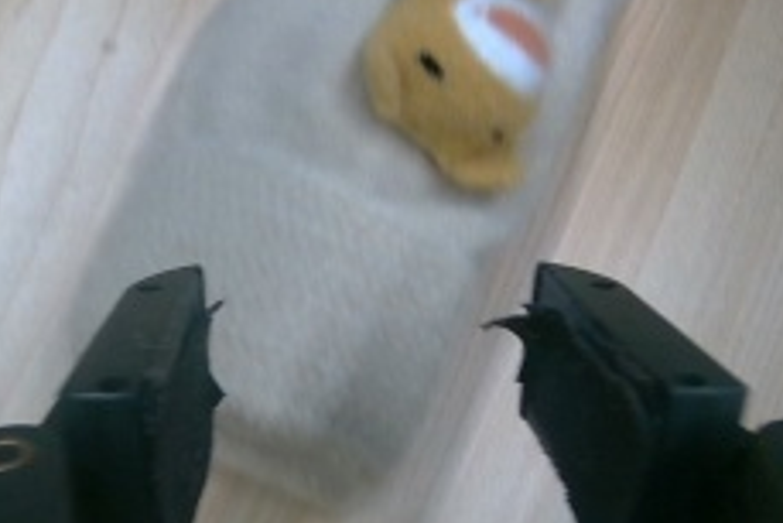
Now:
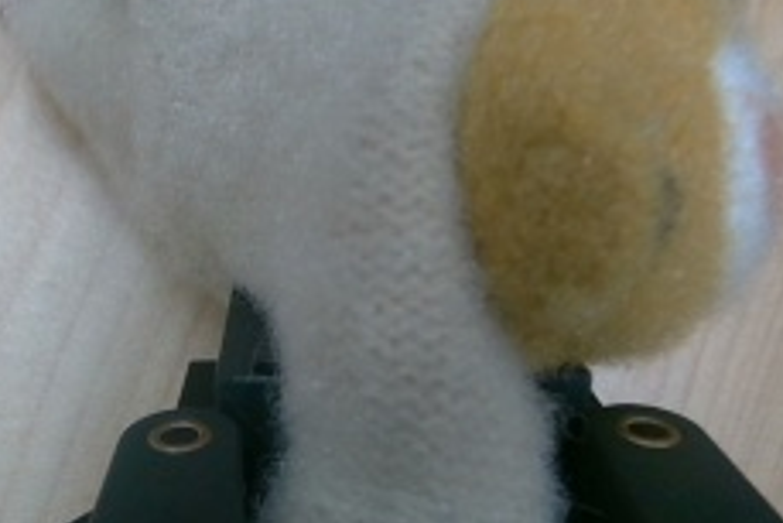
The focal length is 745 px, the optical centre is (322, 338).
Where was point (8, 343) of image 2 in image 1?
[141, 123]
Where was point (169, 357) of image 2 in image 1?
hidden
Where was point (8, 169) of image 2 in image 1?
[138, 21]
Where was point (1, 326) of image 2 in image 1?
[136, 113]
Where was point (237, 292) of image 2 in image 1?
hidden
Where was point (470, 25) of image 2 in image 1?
out of view
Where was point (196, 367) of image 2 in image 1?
hidden
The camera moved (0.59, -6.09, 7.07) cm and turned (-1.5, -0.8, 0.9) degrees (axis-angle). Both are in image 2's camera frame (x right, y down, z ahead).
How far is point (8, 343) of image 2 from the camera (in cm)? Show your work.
Match in image 1: (141, 123)
Lens distortion: small
Corrected for the turn = (141, 123) rotated by (1.5, 0.8, -0.9) degrees = (147, 105)
Disparity in y = 105 − 343 = -238 px
Pixels from centre = 105 − 338 = -233 px
Depth = (focal length × move down − pixels from centre × move ahead) ÷ disparity = (745 × (-6.09) − (-233) × 7.07) ÷ (-238) = (-4537.05 − (-1647.31)) ÷ (-238) = -2889.74 ÷ (-238) = 12.1 cm
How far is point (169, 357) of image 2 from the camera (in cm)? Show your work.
Match in image 1: hidden, so can't triangulate
Depth by eye ≈ 12.2 cm
